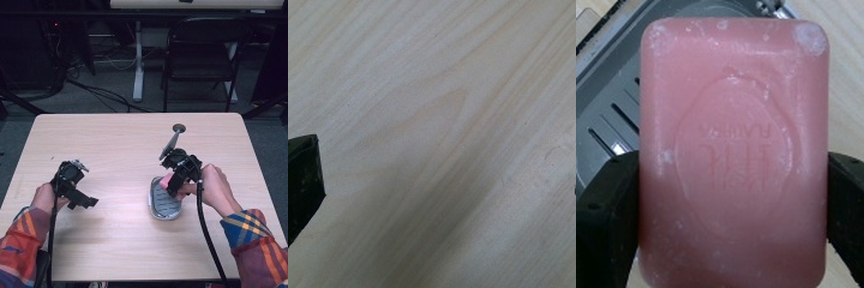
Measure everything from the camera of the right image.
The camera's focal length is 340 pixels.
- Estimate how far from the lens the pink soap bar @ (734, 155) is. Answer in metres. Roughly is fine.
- 0.09 m
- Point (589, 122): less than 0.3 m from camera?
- Yes
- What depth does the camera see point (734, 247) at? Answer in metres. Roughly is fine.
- 0.09 m
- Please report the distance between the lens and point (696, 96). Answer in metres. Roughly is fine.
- 0.09 m
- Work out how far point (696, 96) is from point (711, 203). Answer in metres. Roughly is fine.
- 0.03 m
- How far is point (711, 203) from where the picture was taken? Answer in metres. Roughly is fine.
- 0.09 m
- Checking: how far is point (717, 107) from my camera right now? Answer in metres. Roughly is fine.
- 0.09 m
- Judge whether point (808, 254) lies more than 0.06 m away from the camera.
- Yes
